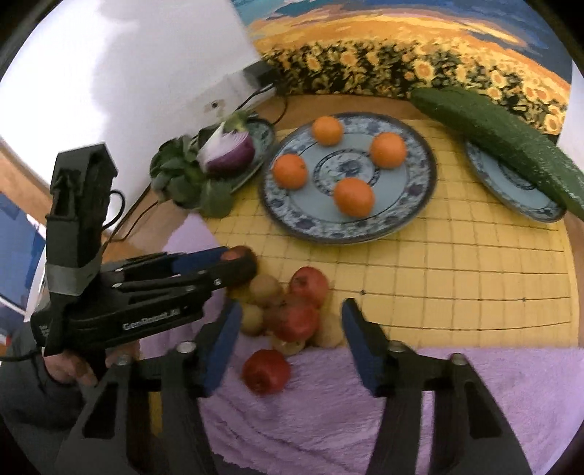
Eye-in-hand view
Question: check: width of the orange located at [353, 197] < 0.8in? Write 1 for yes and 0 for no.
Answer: 0

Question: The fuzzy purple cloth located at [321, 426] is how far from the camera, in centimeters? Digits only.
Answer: 11.0

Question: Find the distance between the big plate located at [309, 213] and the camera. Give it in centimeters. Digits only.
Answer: 20.2

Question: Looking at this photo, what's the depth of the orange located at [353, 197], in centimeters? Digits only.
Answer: 16.3

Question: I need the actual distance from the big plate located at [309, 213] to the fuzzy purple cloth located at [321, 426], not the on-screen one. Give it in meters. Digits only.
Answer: 0.173

